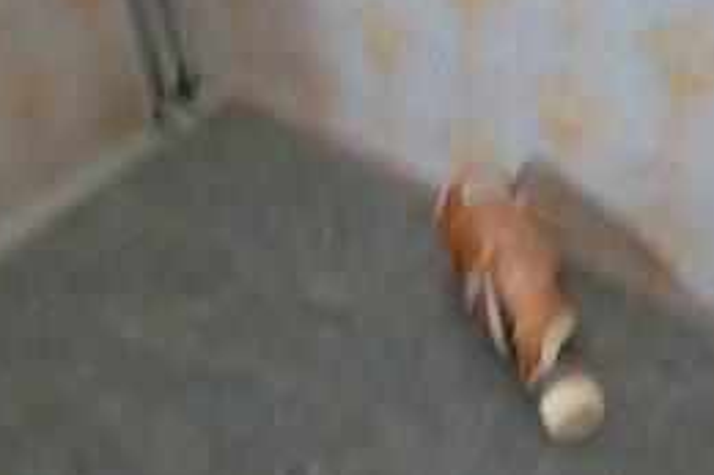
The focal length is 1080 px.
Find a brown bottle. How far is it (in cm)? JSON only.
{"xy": [514, 286], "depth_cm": 59.1}
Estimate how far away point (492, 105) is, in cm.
66.1
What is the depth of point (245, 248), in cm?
69.1
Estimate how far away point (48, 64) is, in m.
0.776
